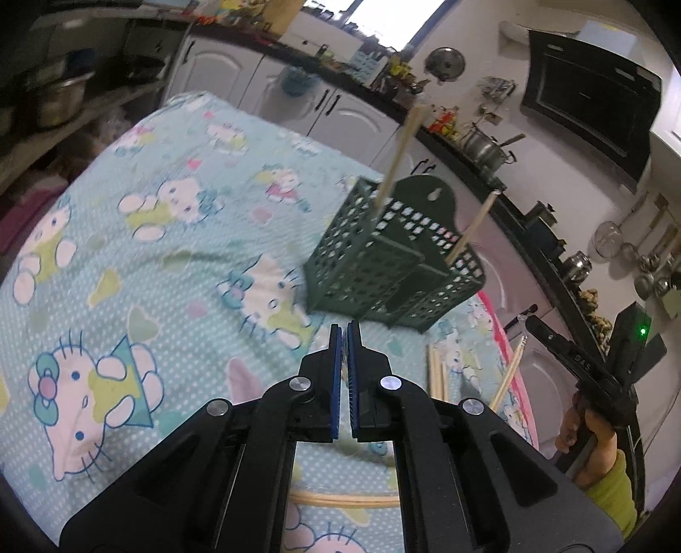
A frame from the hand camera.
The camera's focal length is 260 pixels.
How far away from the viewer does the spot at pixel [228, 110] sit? 476 mm
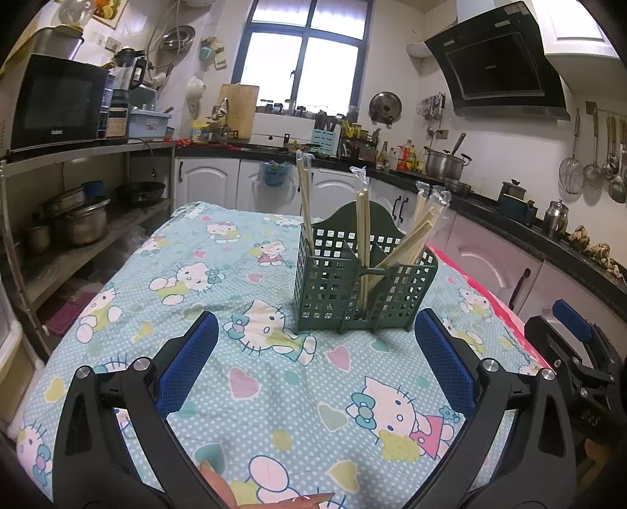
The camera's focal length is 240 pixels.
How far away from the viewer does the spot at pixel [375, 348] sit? 281 mm
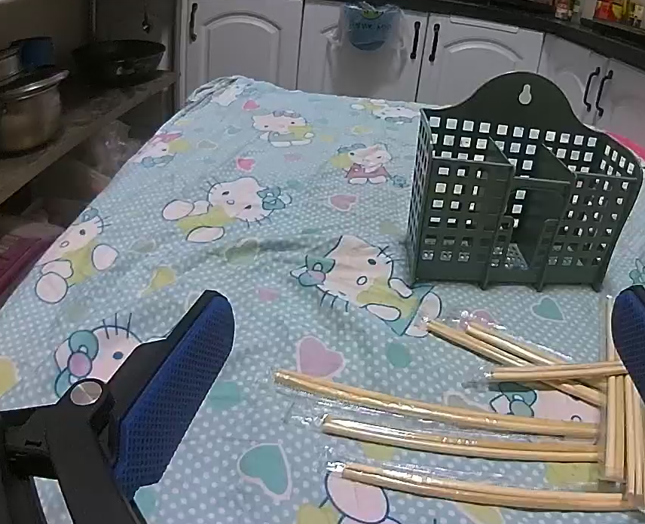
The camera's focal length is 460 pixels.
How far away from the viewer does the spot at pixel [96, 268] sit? 343 mm
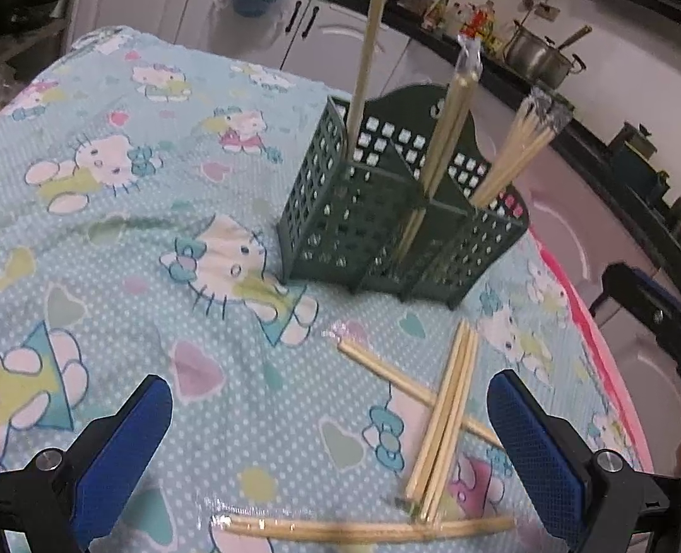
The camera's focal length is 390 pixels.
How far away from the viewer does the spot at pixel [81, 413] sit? 154 mm
